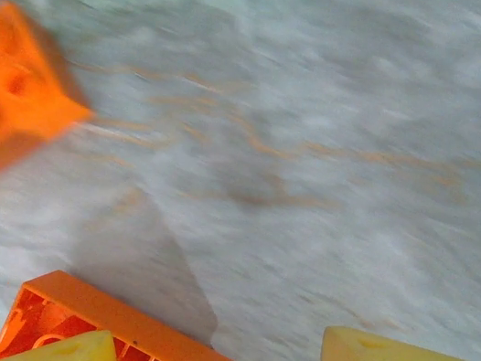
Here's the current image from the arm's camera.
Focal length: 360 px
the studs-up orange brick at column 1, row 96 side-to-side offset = left by 5.9 centimetres
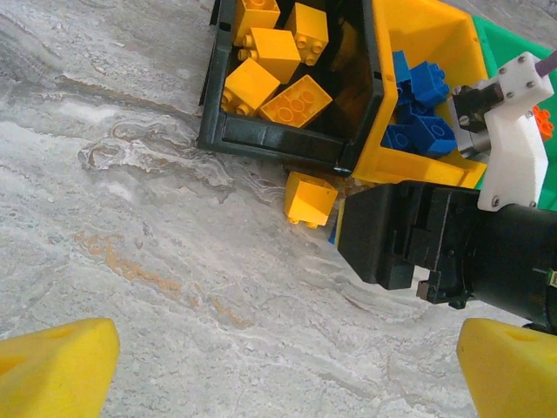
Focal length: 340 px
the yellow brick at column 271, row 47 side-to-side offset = left by 1.3 centimetres
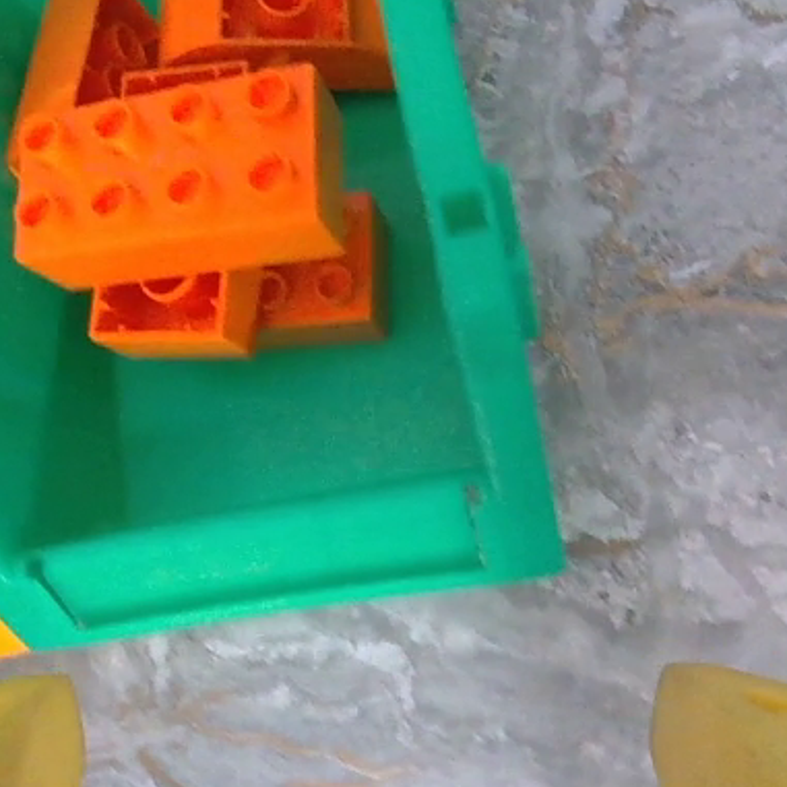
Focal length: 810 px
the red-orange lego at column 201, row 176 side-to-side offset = left by 2.9 centimetres
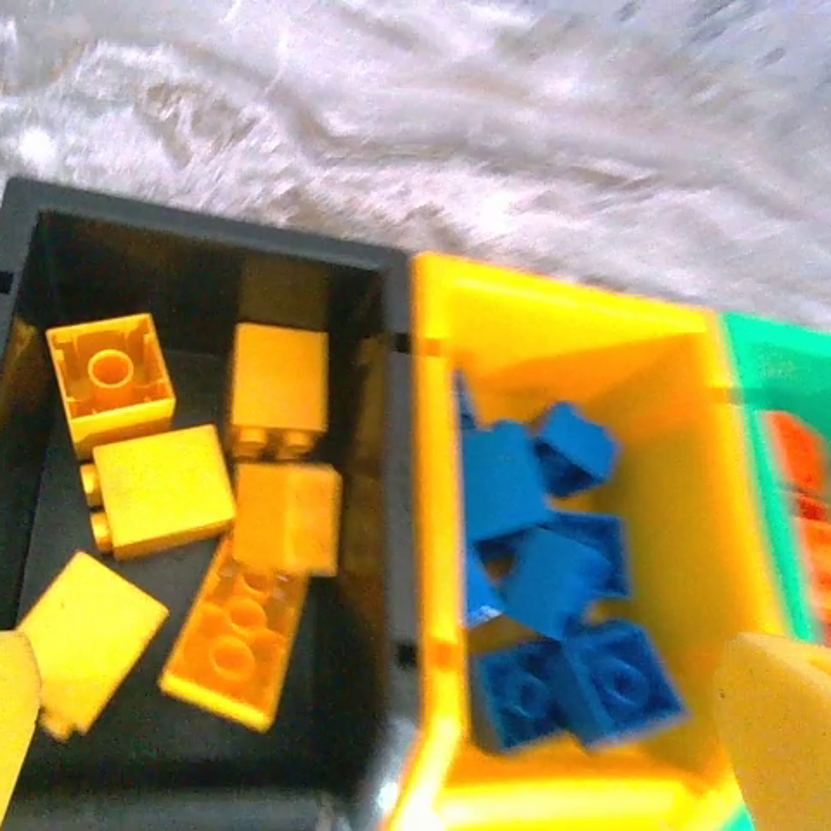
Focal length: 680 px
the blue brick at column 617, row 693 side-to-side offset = right by 8.1 centimetres
